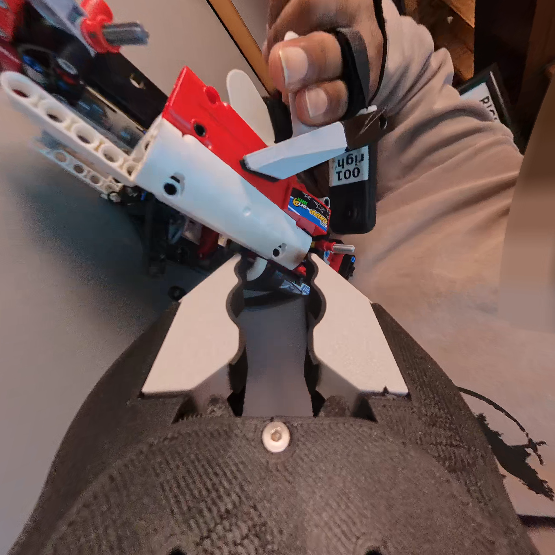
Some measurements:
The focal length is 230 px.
**Question:** Depth reading at the white holed beam at pixel [69, 123] (centimeters)? Leave out the unit.
**Answer:** 7.6

**Question:** Depth reading at the spot at [450, 368] (centimeters)? Leave out the unit.
**Answer:** 24.2

**Question:** Depth reading at the spot at [70, 340] (centimeters)? Leave out the unit.
**Answer:** 11.8

**Question:** Depth reading at the spot at [521, 355] (centimeters)? Leave out the unit.
**Answer:** 21.6

**Question:** Depth reading at the spot at [106, 61] (centimeters)? Leave out the unit.
**Answer:** 8.8

**Question:** Depth reading at the spot at [116, 84] (centimeters)? Leave out the unit.
**Answer:** 9.2

**Question:** Tell me the distance from the viewpoint to the spot at [18, 158]. Report lengths in centimeters. Leave out the unit.
**Answer:** 12.4

**Question:** Is the spot at [382, 281] less than 19 centimetres from the camera? Return a boolean.
**Answer:** False

